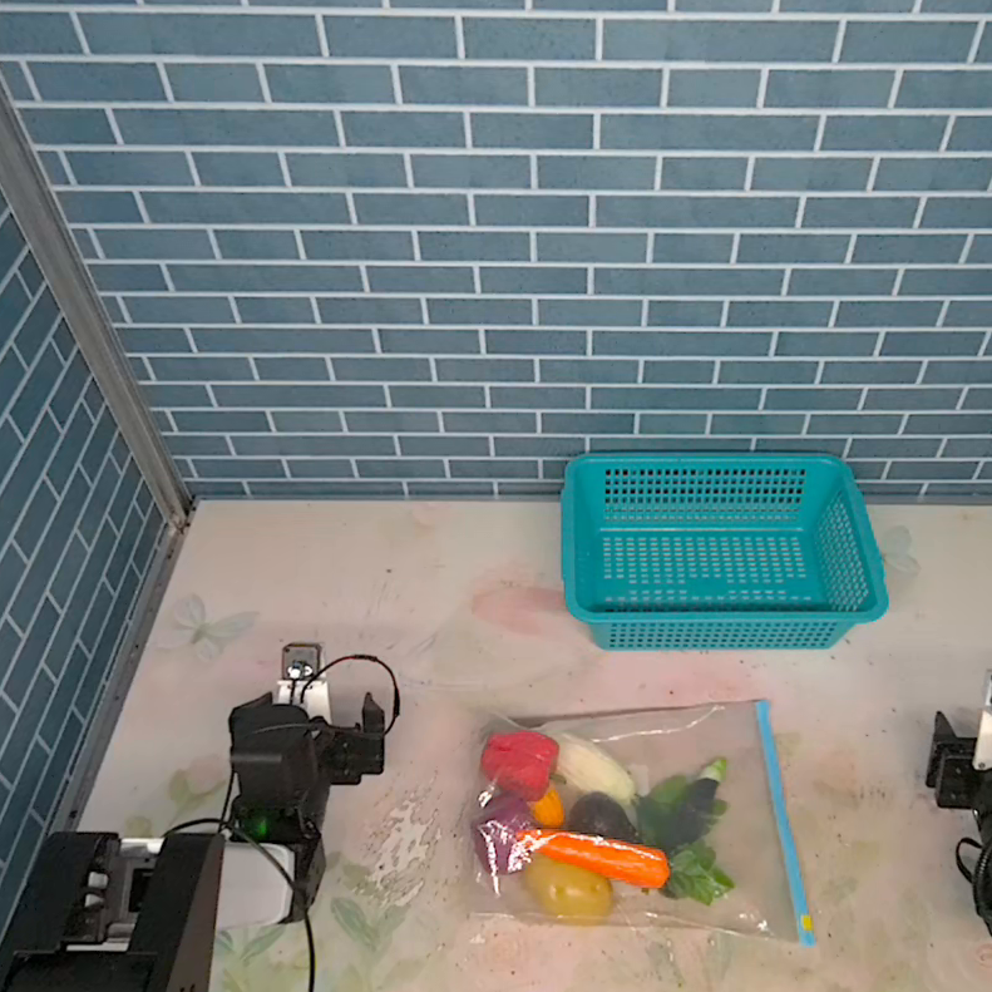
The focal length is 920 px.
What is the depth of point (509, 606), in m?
1.134
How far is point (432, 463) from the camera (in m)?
1.223
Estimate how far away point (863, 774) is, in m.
0.991
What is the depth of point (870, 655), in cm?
108.3
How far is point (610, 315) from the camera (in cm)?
104.9
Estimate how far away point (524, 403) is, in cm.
114.9
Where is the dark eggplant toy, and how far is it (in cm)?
(685, 820), 94.1 cm
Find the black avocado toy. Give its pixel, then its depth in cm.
(593, 812), 89.5 cm
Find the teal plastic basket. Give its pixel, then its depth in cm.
(661, 549), 118.5 cm
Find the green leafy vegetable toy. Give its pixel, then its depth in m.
(694, 874), 0.854 m
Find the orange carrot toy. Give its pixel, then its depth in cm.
(628, 867), 84.1 cm
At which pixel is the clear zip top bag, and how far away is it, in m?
(585, 817), 0.891 m
